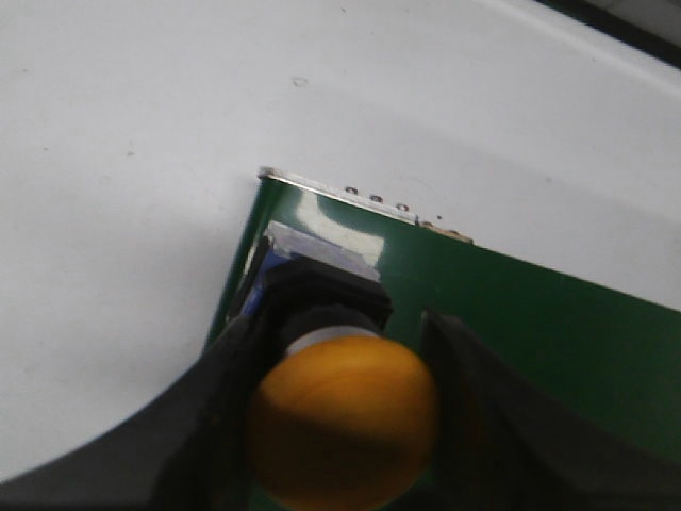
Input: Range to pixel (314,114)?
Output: Pixel (314,114) has a depth from the camera of 0.321m.
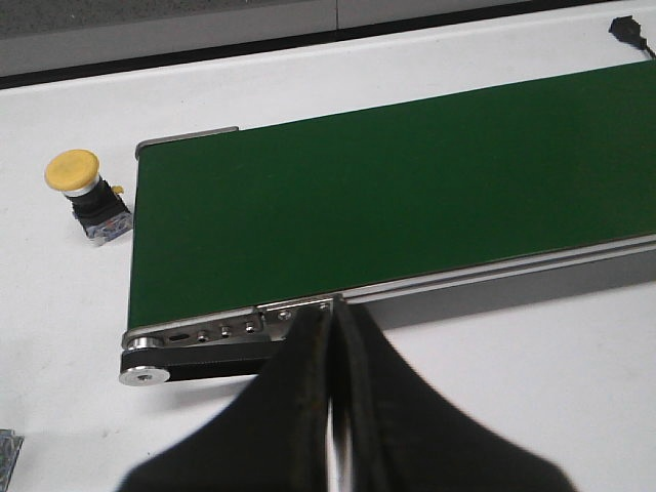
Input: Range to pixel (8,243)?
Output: Pixel (8,243) has a depth from the camera of 0.425m.
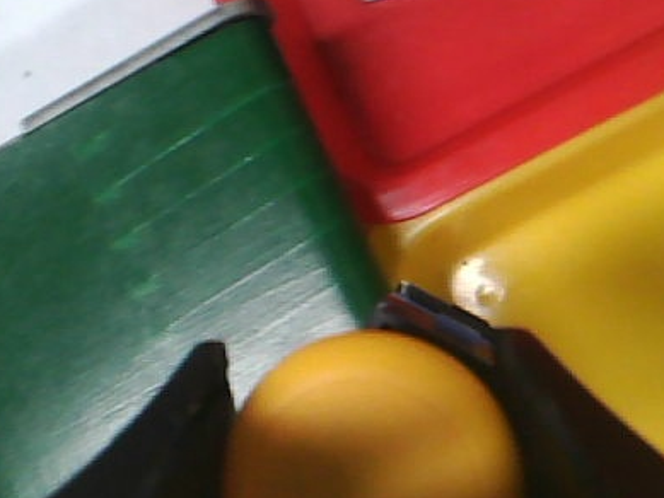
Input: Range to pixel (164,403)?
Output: Pixel (164,403) has a depth from the camera of 0.098m.
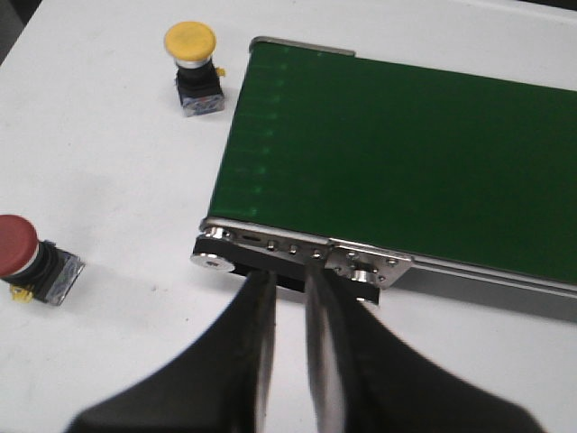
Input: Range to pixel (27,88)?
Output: Pixel (27,88) has a depth from the camera of 0.395m.
